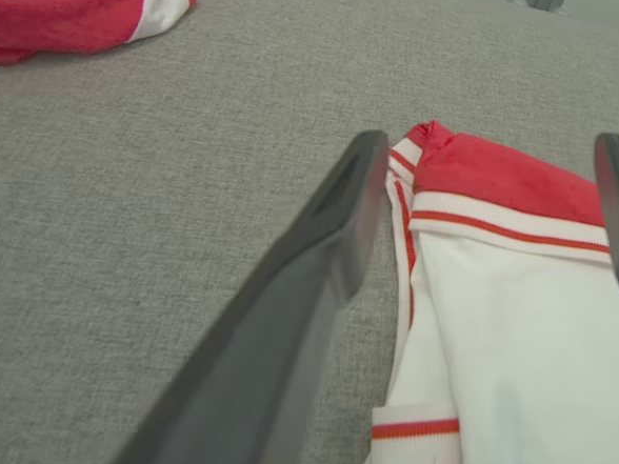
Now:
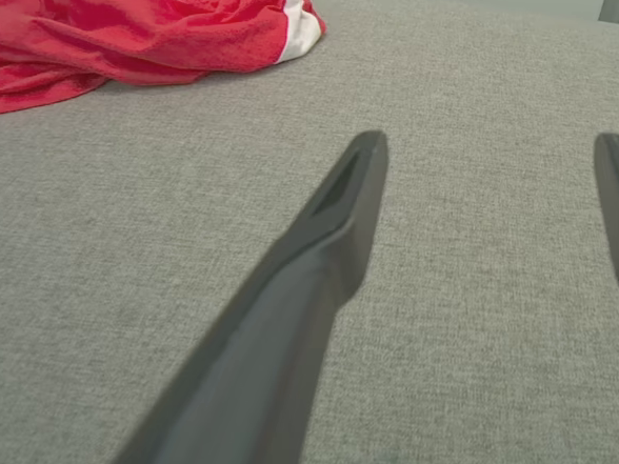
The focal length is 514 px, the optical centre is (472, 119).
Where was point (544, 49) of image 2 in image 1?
[453, 39]
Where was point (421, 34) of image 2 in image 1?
[316, 11]
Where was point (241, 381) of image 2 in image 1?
on the gripper
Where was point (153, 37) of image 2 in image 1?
out of view
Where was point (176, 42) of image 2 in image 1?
out of view
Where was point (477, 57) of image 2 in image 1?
[377, 45]
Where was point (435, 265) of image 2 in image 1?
hidden
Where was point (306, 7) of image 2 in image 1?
out of view
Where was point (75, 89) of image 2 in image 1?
out of view
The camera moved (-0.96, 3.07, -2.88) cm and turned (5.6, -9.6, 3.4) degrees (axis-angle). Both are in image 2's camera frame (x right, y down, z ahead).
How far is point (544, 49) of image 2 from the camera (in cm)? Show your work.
Same point in image 1: (453, 39)
Lens distortion: small
Without the rotation = (453, 39) rotated by (-5.6, 9.6, -3.4) degrees = (536, 88)
Disparity in y = 88 − 49 = 39 px
Pixels from centre = 88 − 119 = -31 px
Depth = (focal length × move down − pixels from centre × move ahead) ÷ disparity = (514 × 3.07 − (-31) × (-2.88)) ÷ 39 = (1577.98 − 89.28) ÷ 39 = 1488.7 ÷ 39 = 38.2 cm
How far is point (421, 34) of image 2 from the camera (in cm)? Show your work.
Same point in image 1: (316, 11)
Lens distortion: small
Without the rotation = (316, 11) rotated by (-5.6, 9.6, -3.4) degrees = (404, 72)
Disparity in y = 72 − 34 = 38 px
Pixels from centre = 72 − 119 = -47 px
Depth = (focal length × move down − pixels from centre × move ahead) ÷ disparity = (514 × 3.07 − (-47) × (-2.88)) ÷ 38 = (1577.98 − 135.36) ÷ 38 = 1442.62 ÷ 38 = 38.0 cm
